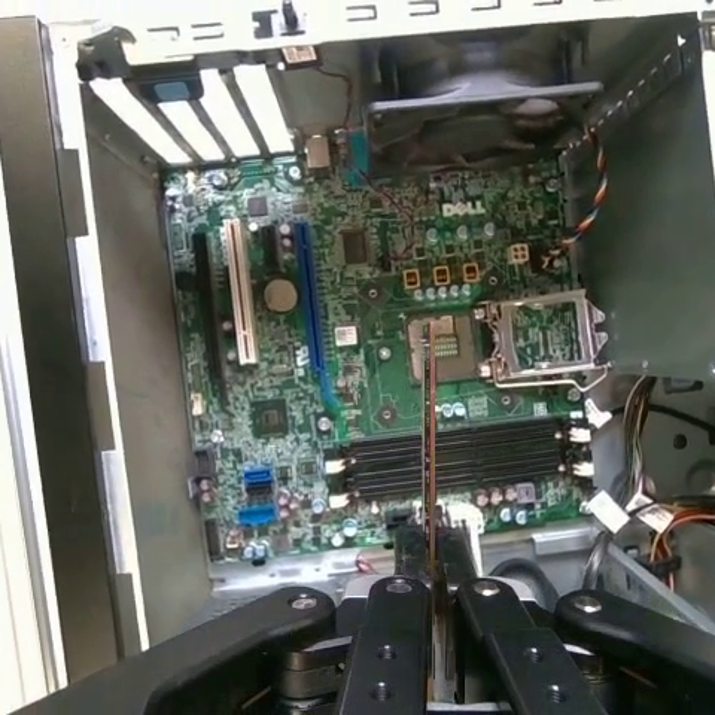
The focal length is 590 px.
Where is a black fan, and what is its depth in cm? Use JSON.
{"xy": [487, 100], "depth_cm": 22.2}
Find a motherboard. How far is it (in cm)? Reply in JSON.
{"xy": [313, 274], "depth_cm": 35.8}
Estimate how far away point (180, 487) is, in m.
0.337
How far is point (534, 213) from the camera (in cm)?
36.6
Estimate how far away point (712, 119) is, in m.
0.227
